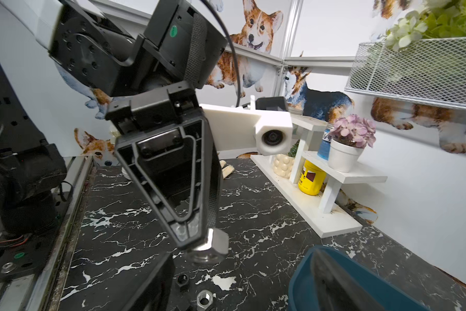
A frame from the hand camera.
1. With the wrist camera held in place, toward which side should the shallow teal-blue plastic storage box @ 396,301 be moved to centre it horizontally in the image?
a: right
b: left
b: left
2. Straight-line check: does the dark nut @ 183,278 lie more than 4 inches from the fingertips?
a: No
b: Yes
b: Yes
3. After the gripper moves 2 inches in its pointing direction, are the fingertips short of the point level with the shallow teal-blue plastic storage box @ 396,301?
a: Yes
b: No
a: Yes
